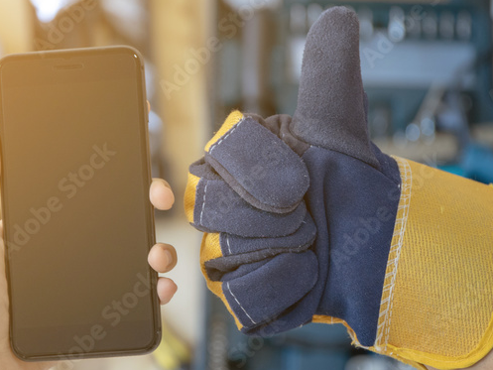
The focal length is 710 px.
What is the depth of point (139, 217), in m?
0.379
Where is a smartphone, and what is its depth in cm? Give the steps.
Pixel: (75, 201)
Endpoints: (69, 50), (84, 356)
Span in the image = sqrt((84 - 69)**2 + (356 - 50)**2) = 306 px
True span ~ 16.2 cm
Distance = focal length * true span / span in the image = 710 * 16.2 / 306 = 37.6 cm
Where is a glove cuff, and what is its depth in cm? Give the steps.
Pixel: (445, 270)
Endpoints: (435, 367), (455, 177)
Span in the image = sqrt((455 - 435)**2 + (367 - 177)**2) = 191 px
True span ~ 8.6 cm
Distance = focal length * true span / span in the image = 710 * 8.6 / 191 = 32.0 cm
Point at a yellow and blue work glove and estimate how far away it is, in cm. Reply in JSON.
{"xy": [347, 225], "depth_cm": 32.7}
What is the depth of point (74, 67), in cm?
37.5
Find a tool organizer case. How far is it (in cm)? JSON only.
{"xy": [395, 103], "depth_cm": 52.8}
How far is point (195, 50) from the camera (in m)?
0.564
